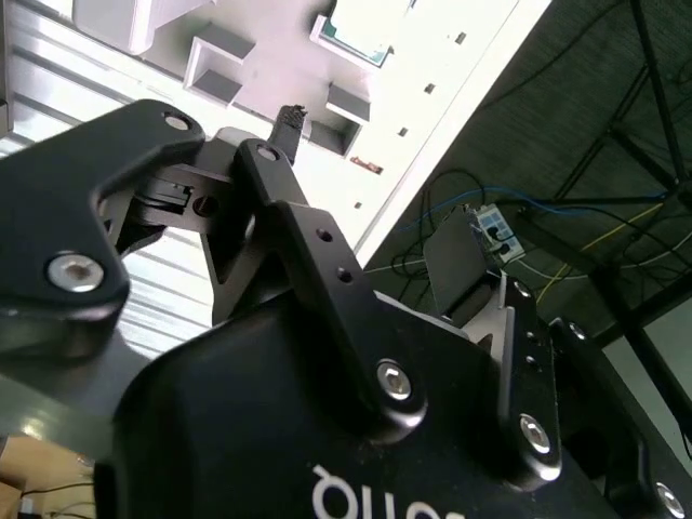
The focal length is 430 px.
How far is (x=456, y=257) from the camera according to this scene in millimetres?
145

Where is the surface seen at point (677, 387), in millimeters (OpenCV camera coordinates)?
(790, 307, 1002)

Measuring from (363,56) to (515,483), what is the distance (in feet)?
0.947

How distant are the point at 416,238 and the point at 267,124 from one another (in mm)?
1103

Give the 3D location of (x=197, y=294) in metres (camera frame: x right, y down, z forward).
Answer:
(-0.164, 0.041, 0.481)

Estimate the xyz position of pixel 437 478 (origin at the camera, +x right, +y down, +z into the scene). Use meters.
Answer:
(0.015, 0.035, 0.068)

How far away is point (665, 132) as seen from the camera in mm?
892

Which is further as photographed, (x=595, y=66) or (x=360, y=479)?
(x=595, y=66)

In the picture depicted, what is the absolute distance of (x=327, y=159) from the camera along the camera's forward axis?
14.52 inches

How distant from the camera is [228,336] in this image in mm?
71

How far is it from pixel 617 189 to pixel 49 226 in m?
1.462

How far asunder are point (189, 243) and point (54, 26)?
206 mm

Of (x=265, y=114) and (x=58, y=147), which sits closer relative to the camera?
(x=58, y=147)

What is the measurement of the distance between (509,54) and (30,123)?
1.279ft

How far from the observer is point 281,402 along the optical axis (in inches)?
2.58

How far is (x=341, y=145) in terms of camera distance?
1.091ft

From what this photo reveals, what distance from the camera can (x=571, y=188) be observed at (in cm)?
125.0

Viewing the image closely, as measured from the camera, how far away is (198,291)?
47.7 cm

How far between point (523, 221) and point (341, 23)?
118.2 centimetres

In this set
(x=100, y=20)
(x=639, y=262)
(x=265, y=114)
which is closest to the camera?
(x=100, y=20)

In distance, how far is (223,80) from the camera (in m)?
0.316

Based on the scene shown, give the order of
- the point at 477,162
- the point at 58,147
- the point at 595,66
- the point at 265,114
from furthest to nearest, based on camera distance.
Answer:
the point at 477,162, the point at 595,66, the point at 265,114, the point at 58,147

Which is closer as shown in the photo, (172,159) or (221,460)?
(221,460)
